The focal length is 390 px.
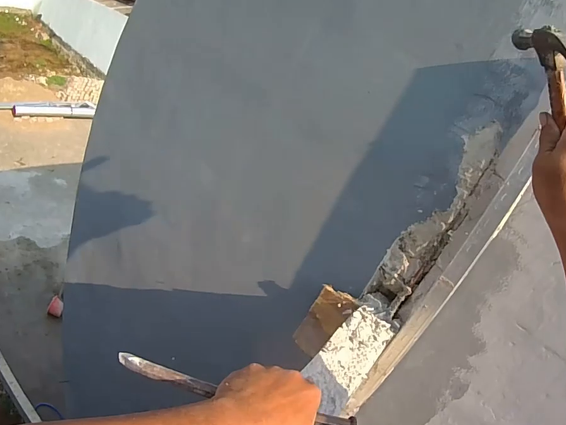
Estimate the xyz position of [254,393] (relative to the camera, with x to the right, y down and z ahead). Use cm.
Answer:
(-3.0, 16.2, 32.6)

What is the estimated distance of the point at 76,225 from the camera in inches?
44.93

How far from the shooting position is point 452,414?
59.9 cm

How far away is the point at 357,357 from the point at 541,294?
0.312m

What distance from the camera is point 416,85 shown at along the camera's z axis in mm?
581

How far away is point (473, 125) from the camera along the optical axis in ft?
1.766

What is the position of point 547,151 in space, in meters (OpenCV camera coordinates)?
(0.267, -0.069, 0.329)

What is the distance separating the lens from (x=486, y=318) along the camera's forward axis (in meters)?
0.559

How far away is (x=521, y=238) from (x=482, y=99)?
0.737 feet

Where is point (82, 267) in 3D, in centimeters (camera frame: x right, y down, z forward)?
(-66.0, 16.4, 114.4)

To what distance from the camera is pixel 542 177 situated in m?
0.330

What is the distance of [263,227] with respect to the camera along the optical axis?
776 mm

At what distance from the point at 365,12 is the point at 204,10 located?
37.5 cm

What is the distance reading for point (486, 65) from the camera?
516 mm

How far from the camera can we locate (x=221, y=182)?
2.654ft

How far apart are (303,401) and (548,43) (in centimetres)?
43.9
